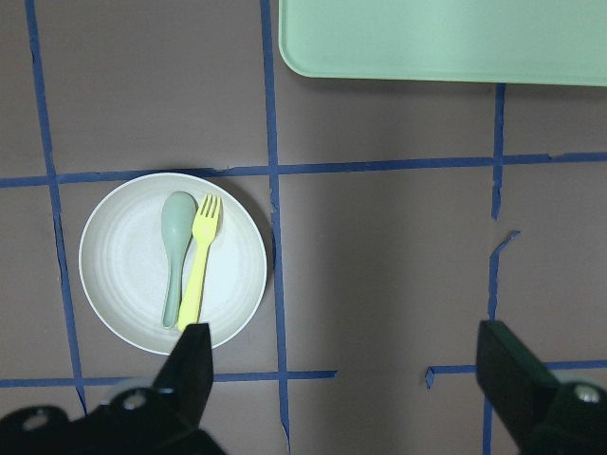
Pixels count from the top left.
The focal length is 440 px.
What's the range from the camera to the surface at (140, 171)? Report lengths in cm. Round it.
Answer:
47 cm from the camera.
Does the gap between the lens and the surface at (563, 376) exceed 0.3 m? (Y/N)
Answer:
Y
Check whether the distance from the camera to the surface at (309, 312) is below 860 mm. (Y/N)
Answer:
Y
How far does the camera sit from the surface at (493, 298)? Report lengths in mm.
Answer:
Its depth is about 497 mm.
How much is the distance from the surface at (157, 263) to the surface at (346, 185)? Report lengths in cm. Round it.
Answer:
That's roughly 22 cm.
